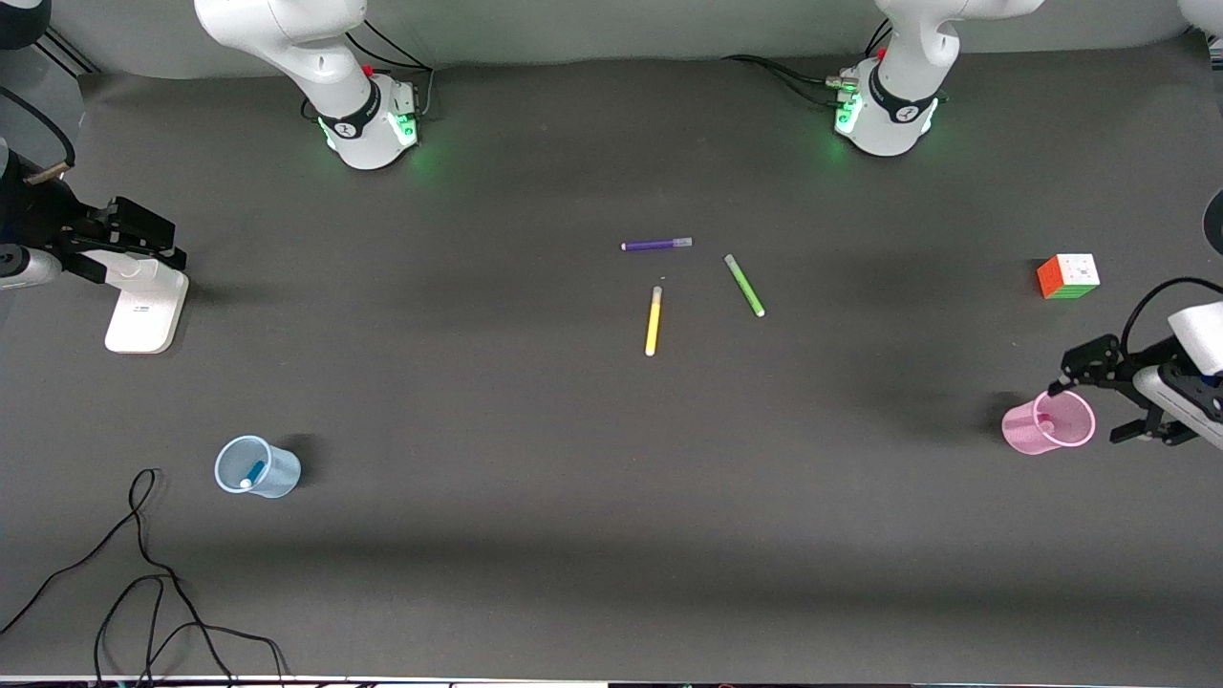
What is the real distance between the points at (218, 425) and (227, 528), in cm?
18.3
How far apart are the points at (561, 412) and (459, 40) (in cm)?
83.0
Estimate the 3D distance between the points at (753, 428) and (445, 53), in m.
1.022
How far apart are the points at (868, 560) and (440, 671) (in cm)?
67.7
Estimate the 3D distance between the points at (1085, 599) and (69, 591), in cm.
158.9
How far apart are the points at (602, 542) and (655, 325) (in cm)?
38.1
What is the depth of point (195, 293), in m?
1.186
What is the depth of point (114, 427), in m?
1.103
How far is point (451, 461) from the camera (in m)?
1.052
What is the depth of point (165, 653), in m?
0.958
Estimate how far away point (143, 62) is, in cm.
134.5
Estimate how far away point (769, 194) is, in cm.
120.6
